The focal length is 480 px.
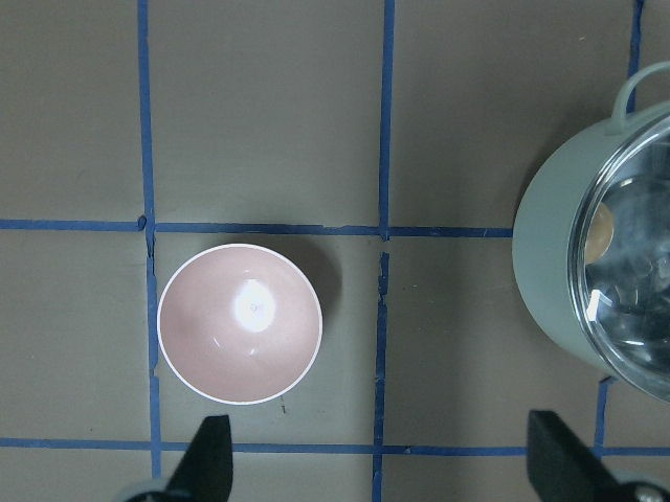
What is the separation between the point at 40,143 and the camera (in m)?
0.486

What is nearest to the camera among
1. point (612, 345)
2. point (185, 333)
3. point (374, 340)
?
point (612, 345)

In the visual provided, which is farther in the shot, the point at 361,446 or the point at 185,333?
the point at 361,446

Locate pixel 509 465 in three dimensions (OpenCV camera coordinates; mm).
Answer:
(186, 237, 530)

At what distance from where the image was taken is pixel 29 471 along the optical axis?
52.9 centimetres

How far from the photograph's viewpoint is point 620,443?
527mm

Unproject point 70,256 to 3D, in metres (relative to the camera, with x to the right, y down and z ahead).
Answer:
(-0.278, 0.007, 0.500)

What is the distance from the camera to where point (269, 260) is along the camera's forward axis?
46.7 cm

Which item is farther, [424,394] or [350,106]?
[424,394]

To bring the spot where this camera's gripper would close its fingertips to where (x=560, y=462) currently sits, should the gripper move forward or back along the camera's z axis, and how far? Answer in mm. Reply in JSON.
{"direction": "back", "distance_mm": 37}

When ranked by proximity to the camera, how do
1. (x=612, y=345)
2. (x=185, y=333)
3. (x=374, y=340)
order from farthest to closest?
(x=374, y=340), (x=185, y=333), (x=612, y=345)

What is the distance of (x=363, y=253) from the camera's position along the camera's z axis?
1.642 feet

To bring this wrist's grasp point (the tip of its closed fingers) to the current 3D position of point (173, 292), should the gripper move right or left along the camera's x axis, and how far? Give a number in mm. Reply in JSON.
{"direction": "left", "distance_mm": 165}

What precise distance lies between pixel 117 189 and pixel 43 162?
79 mm

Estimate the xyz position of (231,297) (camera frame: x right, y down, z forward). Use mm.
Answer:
(-111, 49, 498)

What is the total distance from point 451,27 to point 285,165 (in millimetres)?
212

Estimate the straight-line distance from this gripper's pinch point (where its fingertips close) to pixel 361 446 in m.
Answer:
0.398

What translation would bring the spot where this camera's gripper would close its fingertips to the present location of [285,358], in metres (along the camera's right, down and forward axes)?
(-0.066, 0.049, 0.322)

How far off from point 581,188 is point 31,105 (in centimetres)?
51.5

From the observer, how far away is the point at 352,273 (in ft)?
1.651

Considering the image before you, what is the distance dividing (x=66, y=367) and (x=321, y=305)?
281 millimetres

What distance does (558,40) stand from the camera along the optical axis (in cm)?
47.5

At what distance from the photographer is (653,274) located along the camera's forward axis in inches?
18.05

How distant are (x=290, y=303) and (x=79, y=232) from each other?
230 millimetres

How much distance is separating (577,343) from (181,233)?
1.269ft

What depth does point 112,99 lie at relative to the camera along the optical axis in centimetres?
48.1
